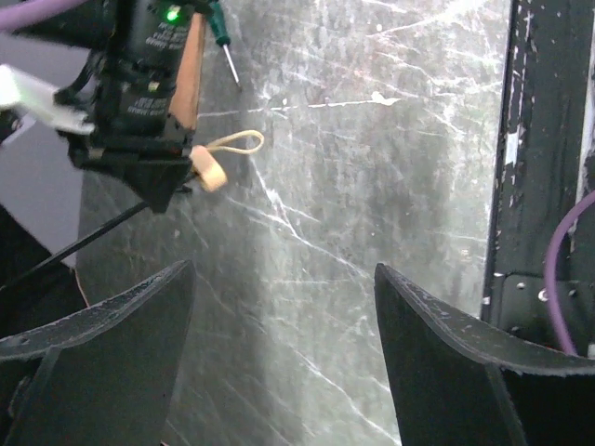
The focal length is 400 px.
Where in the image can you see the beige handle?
(210, 177)

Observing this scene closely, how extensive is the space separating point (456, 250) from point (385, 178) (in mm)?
108

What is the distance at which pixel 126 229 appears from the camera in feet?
2.235

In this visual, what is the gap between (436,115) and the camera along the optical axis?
41.8 centimetres

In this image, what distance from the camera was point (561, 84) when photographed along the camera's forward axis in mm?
357

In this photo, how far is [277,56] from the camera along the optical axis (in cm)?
52.9

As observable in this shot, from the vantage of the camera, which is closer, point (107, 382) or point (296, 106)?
point (107, 382)

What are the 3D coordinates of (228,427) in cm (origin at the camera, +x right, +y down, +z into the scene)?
(-9.5, 28.1, 54.7)

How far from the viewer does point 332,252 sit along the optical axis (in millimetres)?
475

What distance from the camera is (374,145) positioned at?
1.486 feet

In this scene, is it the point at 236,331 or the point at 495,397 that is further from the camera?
the point at 236,331

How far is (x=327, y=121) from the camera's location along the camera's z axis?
485 mm

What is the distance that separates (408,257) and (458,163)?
11.0 centimetres

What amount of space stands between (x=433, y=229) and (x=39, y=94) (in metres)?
0.365

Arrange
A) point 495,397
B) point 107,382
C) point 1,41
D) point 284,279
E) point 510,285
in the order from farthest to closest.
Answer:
point 1,41 > point 284,279 > point 510,285 > point 107,382 > point 495,397

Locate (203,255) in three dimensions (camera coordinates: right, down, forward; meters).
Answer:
(-0.137, 0.048, 0.586)

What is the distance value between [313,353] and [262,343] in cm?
7.7

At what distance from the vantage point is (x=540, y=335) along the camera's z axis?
35.0 cm
